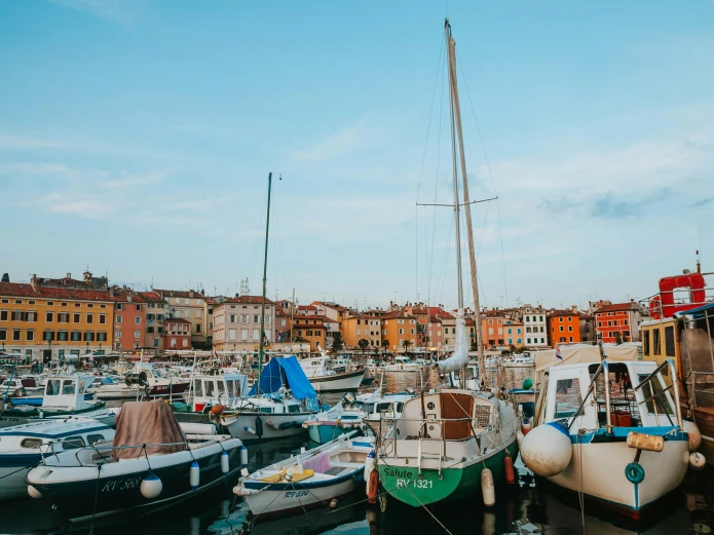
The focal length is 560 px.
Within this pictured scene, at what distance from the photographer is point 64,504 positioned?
38.2 ft

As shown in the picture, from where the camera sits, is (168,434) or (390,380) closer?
(168,434)

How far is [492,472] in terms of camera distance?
1296 centimetres

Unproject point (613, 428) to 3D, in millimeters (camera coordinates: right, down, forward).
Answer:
(5089, 3198, 11099)

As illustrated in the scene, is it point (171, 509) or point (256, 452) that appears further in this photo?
point (256, 452)

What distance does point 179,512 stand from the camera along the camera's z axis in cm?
1359

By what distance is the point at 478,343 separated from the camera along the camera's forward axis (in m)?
19.7

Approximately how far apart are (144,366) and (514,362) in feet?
170

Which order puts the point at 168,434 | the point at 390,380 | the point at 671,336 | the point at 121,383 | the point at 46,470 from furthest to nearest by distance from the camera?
1. the point at 390,380
2. the point at 121,383
3. the point at 671,336
4. the point at 168,434
5. the point at 46,470

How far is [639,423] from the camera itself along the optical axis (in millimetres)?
13190

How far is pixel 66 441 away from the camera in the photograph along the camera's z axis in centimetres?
1421

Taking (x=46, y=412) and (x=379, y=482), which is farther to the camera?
(x=46, y=412)

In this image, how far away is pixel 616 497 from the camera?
11067 mm

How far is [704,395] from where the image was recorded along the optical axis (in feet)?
50.3

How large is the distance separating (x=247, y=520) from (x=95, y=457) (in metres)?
4.40

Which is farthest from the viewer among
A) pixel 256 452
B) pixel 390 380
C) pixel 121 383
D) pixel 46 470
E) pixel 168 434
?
pixel 390 380

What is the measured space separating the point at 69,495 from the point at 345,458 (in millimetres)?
7195

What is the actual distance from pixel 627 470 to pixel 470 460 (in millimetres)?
3036

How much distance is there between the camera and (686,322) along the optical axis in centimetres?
1602

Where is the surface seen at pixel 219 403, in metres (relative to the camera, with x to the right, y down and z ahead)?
(-5.95, 5.87, 24.35)

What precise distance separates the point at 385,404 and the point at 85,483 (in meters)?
13.9

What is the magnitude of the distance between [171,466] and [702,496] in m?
12.6

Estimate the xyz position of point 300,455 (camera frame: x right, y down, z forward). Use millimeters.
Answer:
(-1485, 4954, 14806)
